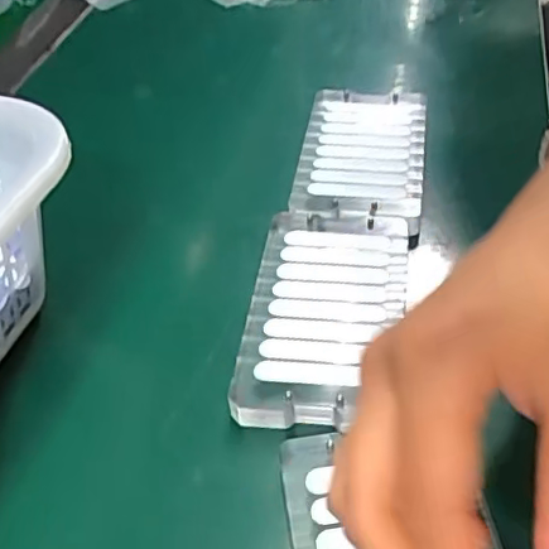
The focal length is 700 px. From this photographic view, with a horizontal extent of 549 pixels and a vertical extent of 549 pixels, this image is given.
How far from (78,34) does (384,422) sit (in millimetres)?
453

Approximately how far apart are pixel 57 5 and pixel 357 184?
34.0cm

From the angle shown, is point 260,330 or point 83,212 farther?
point 83,212

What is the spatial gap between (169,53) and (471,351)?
411 millimetres

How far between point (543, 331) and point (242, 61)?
0.387 m

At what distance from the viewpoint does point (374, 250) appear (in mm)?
335

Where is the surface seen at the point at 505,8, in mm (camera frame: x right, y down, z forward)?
(181, -206, 552)

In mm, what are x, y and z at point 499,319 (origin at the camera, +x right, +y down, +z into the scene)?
(57, 12, 174)

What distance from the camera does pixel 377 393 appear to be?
18.4cm

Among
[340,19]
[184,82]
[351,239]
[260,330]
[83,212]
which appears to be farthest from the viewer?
[340,19]

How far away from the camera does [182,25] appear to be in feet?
1.804

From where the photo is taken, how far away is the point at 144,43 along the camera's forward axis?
0.530 m

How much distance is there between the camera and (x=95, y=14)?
1.875ft

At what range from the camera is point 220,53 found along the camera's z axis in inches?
20.57

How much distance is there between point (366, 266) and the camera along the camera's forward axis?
326 mm

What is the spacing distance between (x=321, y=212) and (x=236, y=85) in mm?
175

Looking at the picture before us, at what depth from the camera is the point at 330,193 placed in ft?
1.208

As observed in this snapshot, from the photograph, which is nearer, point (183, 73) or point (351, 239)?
point (351, 239)

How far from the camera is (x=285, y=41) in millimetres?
529

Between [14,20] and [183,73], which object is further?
[14,20]

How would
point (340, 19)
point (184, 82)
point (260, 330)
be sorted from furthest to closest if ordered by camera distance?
point (340, 19) → point (184, 82) → point (260, 330)

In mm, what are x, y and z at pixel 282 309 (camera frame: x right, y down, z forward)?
(4, 16, 310)

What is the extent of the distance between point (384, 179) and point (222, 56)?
0.663 feet
